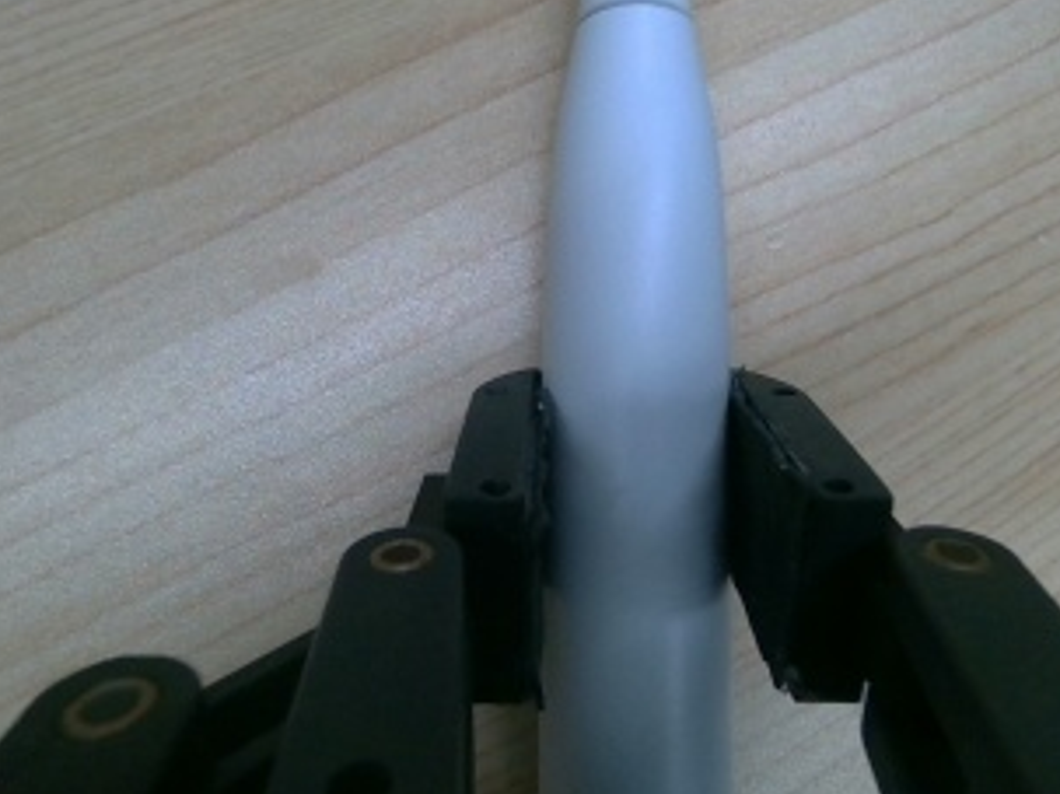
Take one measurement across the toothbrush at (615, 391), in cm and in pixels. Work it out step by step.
True size ~ 2.0 cm
Edge pixels: (550, 391), (725, 391)
Size in pixels = 725 - 550 = 175 px
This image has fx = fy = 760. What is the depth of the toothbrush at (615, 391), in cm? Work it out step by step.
Distance = focal length * true size / size in pixels = 760 * 2.0 / 175 = 8.7 cm
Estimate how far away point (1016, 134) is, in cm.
12.1
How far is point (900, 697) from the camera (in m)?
0.069
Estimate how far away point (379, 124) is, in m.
0.111
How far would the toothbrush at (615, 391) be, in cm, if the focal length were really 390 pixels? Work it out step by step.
Distance = focal length * true size / size in pixels = 390 * 2.0 / 175 = 4.5 cm
